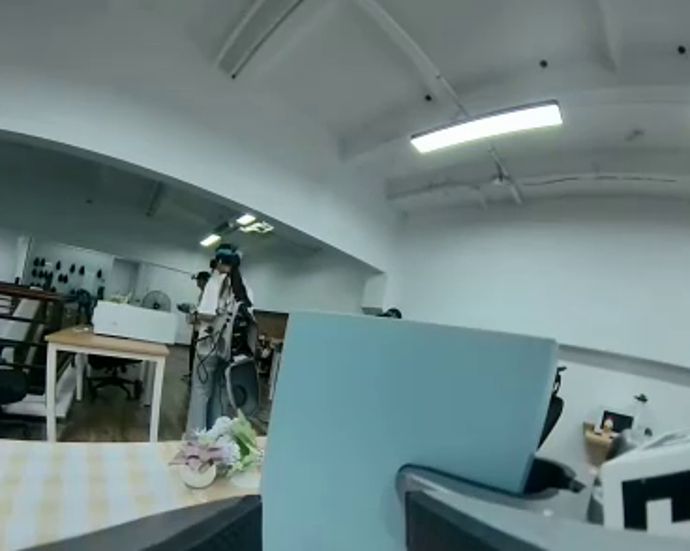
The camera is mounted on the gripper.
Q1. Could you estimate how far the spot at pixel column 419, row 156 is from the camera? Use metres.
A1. 3.31 m

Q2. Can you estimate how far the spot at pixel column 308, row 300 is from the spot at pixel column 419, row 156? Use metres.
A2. 3.00 m

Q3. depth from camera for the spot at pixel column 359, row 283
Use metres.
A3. 4.39 m

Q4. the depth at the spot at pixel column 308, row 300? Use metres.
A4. 5.13 m

